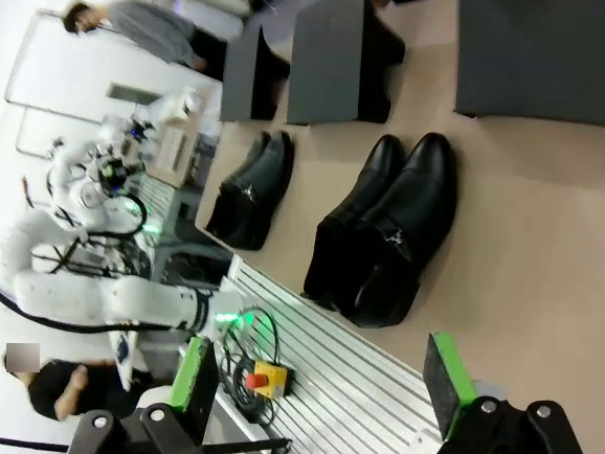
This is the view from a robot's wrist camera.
the spot at (492, 18) depth ... 14.2in
lens-to-spot at (242, 294) distance ... 43.4in
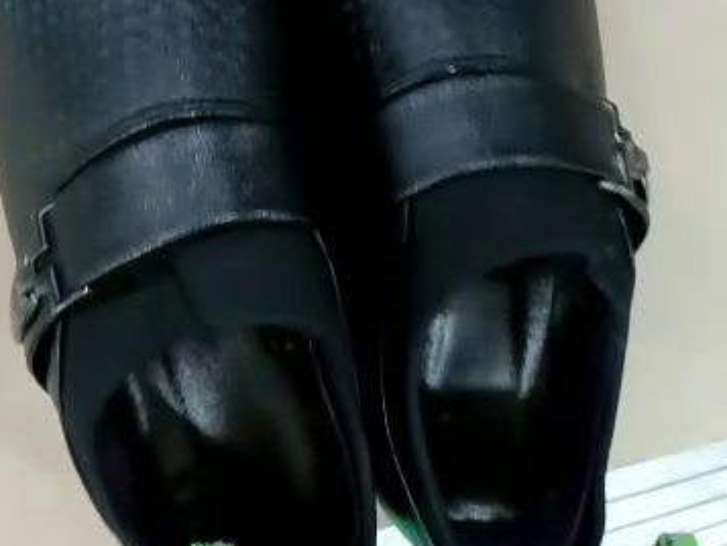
the spot at (434, 90) depth ... 5.9in
lens-to-spot at (436, 467) distance ... 6.7in
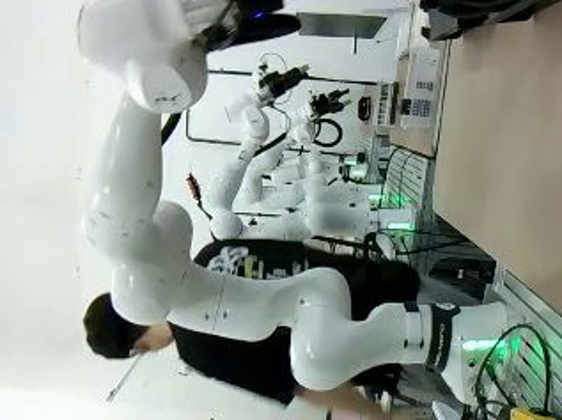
the spot at (327, 357) depth ... 43.0in
lens-to-spot at (25, 355) distance ... 187.8in
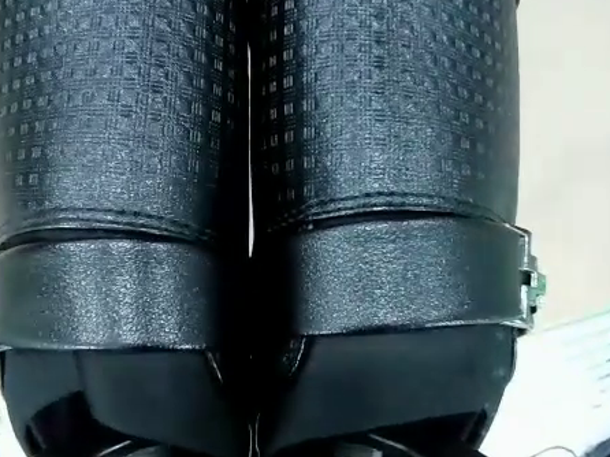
the spot at (450, 420) depth ... 3.9in
lens-to-spot at (309, 197) distance ... 4.0in
